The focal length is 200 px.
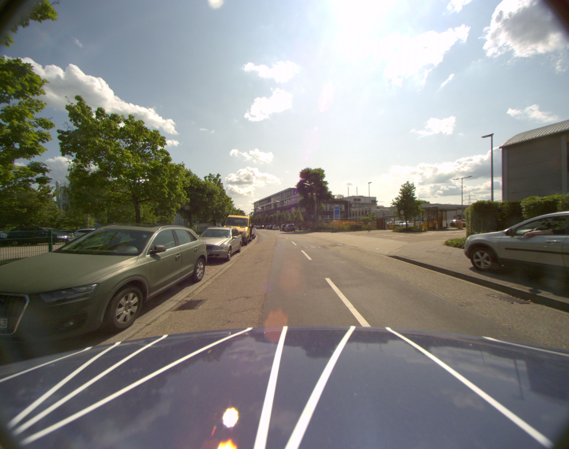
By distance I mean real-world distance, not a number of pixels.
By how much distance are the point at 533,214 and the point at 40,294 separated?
14.8m

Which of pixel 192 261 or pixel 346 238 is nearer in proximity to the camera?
pixel 192 261

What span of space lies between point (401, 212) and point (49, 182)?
1293 inches

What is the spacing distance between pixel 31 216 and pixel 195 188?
16.5m

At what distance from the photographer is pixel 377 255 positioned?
1010 centimetres

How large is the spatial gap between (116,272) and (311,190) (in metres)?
39.4

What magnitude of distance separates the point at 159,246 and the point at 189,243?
3.12 feet

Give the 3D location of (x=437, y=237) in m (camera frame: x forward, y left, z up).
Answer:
(18.66, -14.15, -0.98)

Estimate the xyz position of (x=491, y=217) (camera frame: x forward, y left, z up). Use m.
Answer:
(10.32, -10.65, 0.46)

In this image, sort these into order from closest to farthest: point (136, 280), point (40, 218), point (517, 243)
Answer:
point (136, 280), point (517, 243), point (40, 218)

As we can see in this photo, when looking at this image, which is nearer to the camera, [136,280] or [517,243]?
[136,280]

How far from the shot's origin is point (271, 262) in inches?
348

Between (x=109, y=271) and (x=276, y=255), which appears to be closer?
(x=109, y=271)

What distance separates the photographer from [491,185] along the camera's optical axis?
52.0ft

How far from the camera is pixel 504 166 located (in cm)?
1584

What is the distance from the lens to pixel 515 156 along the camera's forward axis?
15.3 meters

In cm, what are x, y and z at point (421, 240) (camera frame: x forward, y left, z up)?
(1614, -1095, -110)

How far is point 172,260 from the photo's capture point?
4.31 metres

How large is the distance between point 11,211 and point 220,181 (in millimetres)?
20272

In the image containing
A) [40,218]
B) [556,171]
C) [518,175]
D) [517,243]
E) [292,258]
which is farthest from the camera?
[40,218]

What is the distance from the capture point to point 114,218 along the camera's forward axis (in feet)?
102

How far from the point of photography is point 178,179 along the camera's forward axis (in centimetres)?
1447

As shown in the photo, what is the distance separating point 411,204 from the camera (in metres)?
27.4
